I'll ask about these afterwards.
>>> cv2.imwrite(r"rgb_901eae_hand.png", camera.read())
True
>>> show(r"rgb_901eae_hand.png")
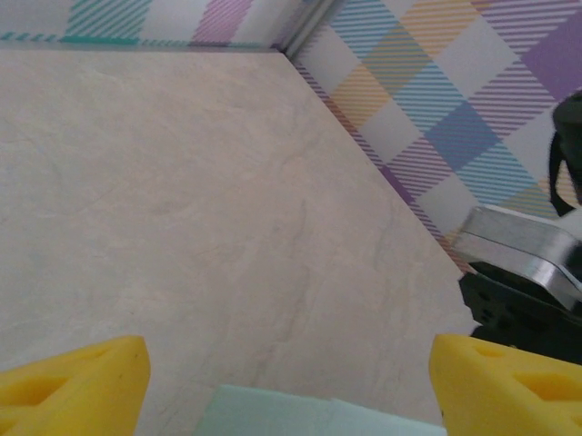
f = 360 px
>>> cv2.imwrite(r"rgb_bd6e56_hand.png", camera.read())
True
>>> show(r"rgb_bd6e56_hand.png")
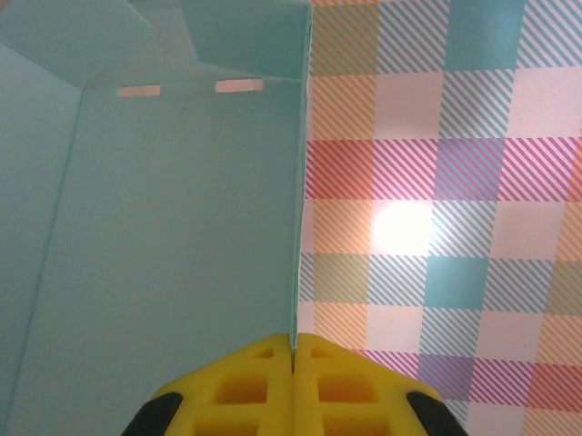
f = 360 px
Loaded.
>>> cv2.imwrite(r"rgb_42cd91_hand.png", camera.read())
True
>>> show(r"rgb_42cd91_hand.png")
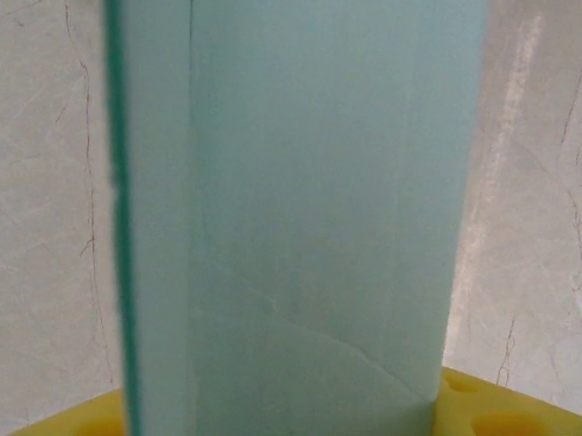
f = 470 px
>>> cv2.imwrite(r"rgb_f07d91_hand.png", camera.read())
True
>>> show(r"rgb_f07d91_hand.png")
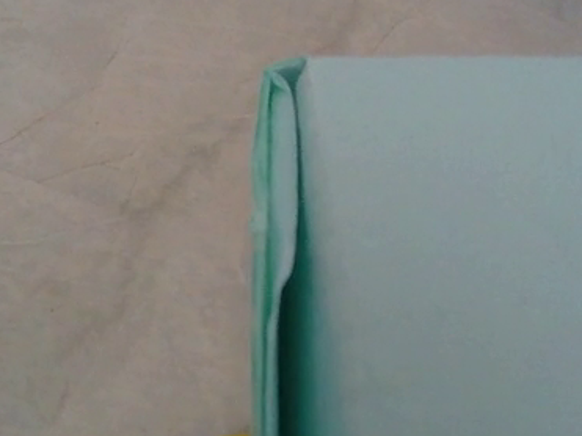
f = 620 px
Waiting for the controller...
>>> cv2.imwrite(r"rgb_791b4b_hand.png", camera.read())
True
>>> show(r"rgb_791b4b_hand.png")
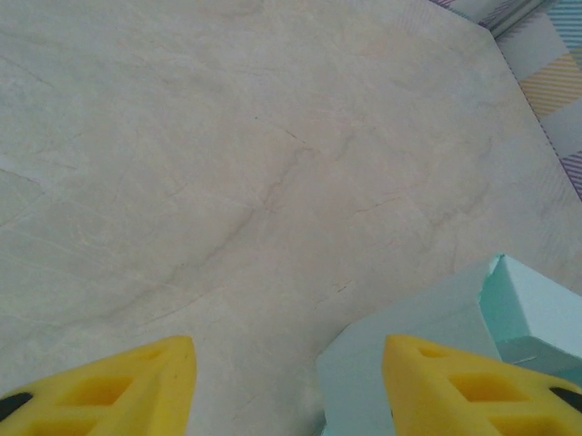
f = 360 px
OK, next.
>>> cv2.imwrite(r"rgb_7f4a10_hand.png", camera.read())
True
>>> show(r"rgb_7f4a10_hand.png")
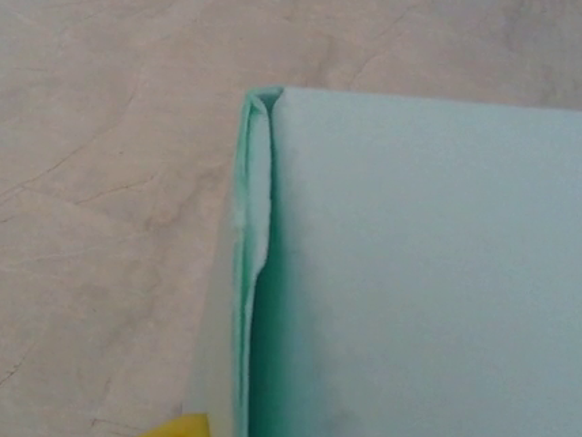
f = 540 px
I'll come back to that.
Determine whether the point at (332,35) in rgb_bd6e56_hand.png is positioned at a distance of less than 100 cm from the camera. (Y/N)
Y

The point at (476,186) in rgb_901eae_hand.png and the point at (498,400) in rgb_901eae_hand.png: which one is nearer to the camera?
The point at (498,400) in rgb_901eae_hand.png

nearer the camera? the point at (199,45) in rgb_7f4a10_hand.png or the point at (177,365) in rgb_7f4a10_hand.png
The point at (177,365) in rgb_7f4a10_hand.png

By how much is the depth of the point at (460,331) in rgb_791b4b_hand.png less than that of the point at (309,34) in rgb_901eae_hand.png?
52.6 cm

